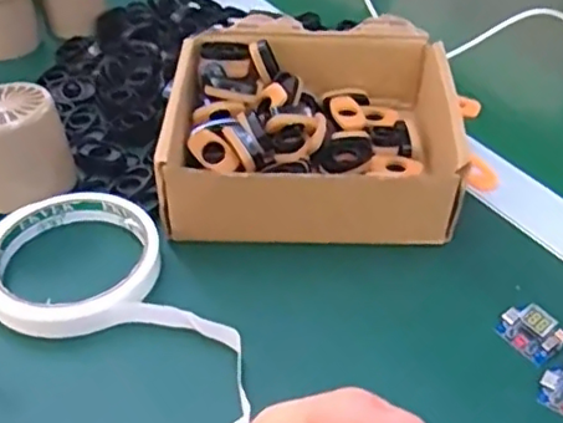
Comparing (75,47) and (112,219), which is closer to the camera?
(112,219)

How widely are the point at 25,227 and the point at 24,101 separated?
0.071 m

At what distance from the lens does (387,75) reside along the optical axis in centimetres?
48.5

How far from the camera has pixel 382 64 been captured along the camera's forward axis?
481mm

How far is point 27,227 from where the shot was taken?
16.05 inches

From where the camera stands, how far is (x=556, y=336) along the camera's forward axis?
34.8 centimetres

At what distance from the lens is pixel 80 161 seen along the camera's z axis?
1.470 ft

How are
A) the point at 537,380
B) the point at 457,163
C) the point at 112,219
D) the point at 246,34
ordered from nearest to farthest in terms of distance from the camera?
1. the point at 537,380
2. the point at 457,163
3. the point at 112,219
4. the point at 246,34

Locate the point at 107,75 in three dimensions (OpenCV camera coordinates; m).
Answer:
(-0.123, -0.096, 0.510)

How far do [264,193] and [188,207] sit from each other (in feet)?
0.144

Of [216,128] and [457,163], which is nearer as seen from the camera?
[457,163]

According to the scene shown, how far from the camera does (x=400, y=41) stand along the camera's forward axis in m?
0.473

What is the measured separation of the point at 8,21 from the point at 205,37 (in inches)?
6.90

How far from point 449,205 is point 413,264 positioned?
0.039 m

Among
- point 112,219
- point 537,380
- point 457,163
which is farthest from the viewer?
point 112,219

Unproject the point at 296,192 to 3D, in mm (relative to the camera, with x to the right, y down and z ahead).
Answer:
(8, -10, 377)

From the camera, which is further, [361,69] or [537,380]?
[361,69]

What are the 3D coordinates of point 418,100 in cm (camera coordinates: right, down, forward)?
(9.4, -7.6, 48.8)

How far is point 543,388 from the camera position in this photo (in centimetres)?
33.1

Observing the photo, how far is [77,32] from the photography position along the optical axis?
57.6 cm

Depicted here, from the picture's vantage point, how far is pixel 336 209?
38.6 cm

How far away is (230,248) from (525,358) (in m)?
0.169

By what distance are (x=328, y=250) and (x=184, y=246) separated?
0.270ft
